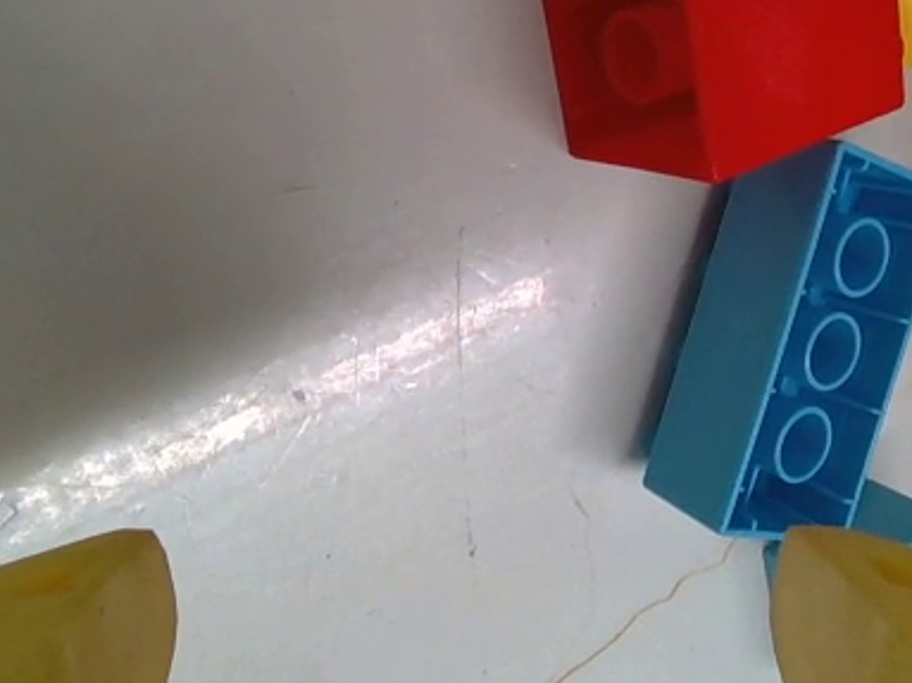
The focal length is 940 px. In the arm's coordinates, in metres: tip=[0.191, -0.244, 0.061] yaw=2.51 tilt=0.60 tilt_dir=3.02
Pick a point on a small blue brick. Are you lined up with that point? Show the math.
Small blue brick: pixel (891, 515)
Where the gripper would land if lowered straight down: (306, 430)
Offset right in the image ≈ 0.117 m
Offset up in the image ≈ -0.040 m
Image right, in the arm's axes = (cos(yaw), sin(yaw)) = (cos(2.51), sin(2.51)) = (-0.807, 0.590)
Image up, in the arm's axes = (-sin(yaw), cos(yaw)) = (-0.590, -0.807)
Move = offset right · image right + offset up · image up = 0.117 · (-0.807, 0.590) + (-0.040) · (-0.590, -0.807) = (-0.071, 0.101) m
Goal = tip + move = (0.191, -0.244) + (-0.071, 0.101) = (0.120, -0.143) m
Length of the move = √((-0.071)² + 0.101²) = 0.123 m
Lined up (within 0.02 m)? 0.123 ≥ 0.02, so no
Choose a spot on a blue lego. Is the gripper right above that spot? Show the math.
Blue lego: pixel (822, 255)
Where the gripper would land if lowered straight down: (306, 430)
Offset right in the image ≈ 0.079 m
Offset up in the image ≈ 0.019 m
Image right, in the arm's axes = (cos(yaw), sin(yaw)) = (cos(2.51), sin(2.51)) = (-0.807, 0.590)
Image up, in the arm's axes = (-sin(yaw), cos(yaw)) = (-0.590, -0.807)
Move = offset right · image right + offset up · image up = 0.079 · (-0.807, 0.590) + 0.019 · (-0.590, -0.807) = (-0.075, 0.031) m
Goal = tip + move = (0.191, -0.244) + (-0.075, 0.031) = (0.116, -0.213) m
Length of the move = √((-0.075)² + 0.031²) = 0.081 m
Lined up (within 0.02 m)? 0.081 ≥ 0.02, so no
